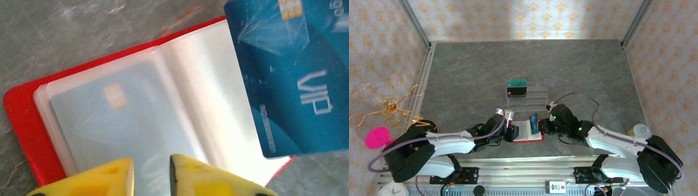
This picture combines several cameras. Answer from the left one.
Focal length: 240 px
Query: How far ahead along the tool axis is the blue card located at [293, 72] from the TCP? Round it. Tell me briefly.
Result: Approx. 3 cm.
Query: Looking down from my wrist, is the grey card located at [113, 115] off to my left? Yes or no?
Result: yes
Query: What's the hand-relative offset to the holder located at [201, 90]? Round it. Reply in plain English.
Result: 3 cm to the right, 1 cm up and 5 cm forward in the gripper frame.
Query: Quick one: in the hand's frame, is the grey card located at [113, 115] up or down from the tool line, and how far? Round it. Tell me briefly.
Result: 1 cm up in the wrist view.
Query: Before grasping, in my camera's picture, do I need to go up or down to point straight at the blue card located at [293, 72]? Tell me briefly.
Result: Needs to go up.
Query: Am I to the right of the blue card located at [293, 72], meaning I should slide left? Yes or no?
Result: no
Query: I'd like the distance from the camera to the grey card located at [113, 115]. Round it. Tell me briefly.
Result: Depth: 11 cm.
